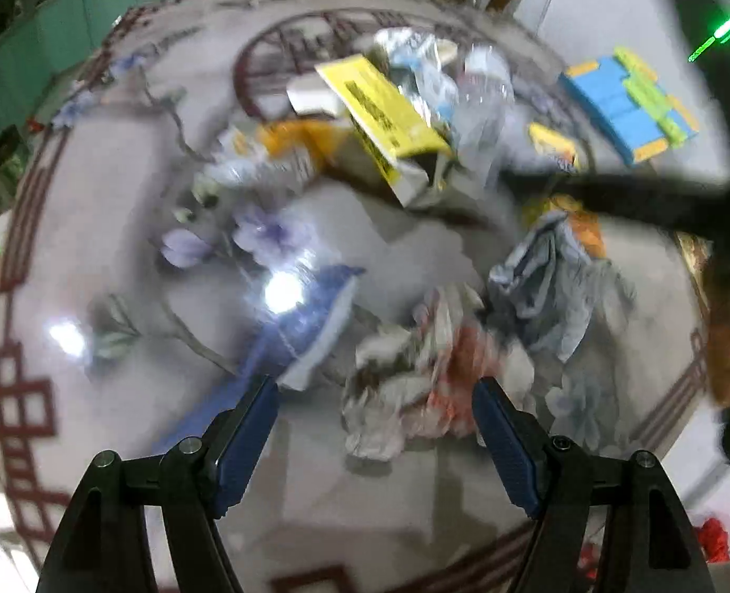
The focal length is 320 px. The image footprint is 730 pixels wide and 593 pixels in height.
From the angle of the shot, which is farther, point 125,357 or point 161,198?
point 161,198

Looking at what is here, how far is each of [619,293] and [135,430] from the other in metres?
0.37

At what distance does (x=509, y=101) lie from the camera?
0.22 metres

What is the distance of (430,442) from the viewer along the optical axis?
0.509ft

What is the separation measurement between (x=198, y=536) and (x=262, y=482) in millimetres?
100

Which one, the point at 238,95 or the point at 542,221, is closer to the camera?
the point at 542,221

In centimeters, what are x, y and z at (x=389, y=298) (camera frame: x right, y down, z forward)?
(1.4, 0.1, 18.0)

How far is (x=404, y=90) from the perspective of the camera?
0.18m

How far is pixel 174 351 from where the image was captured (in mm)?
147

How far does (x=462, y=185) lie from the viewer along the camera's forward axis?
22.4cm

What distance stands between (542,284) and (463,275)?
0.170ft

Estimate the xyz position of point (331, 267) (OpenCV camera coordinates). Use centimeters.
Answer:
(-1.9, -1.7, 18.1)

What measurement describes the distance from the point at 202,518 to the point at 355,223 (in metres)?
0.17

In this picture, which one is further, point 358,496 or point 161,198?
point 161,198

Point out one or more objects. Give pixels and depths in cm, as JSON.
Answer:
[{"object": "littered table", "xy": [116, 392], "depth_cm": 13.1}, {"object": "crumpled red-and-white wrapper", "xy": [410, 382], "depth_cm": 13.0}]

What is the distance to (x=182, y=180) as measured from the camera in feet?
0.60

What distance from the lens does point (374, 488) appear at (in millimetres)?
141

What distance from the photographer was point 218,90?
0.728 feet
